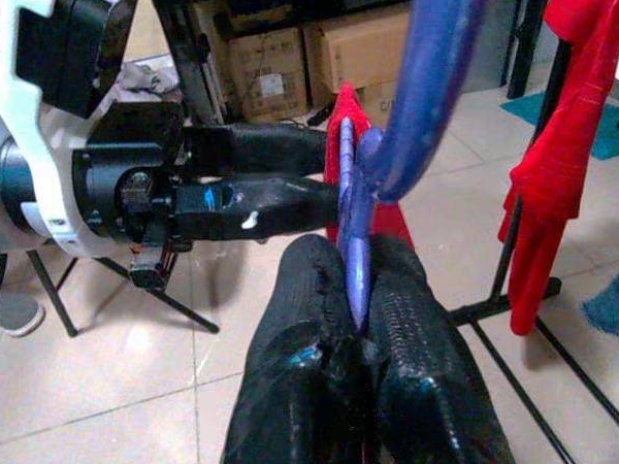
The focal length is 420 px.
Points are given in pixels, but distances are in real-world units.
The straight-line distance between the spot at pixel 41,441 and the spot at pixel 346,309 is 111.7 cm.
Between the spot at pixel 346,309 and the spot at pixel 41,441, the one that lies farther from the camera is the spot at pixel 41,441.
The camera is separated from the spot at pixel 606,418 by 81.7 cm.
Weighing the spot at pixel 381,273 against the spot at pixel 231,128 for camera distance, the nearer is the spot at pixel 381,273.
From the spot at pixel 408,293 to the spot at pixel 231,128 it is 14.9 cm.
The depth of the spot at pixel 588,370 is 86.9 cm.
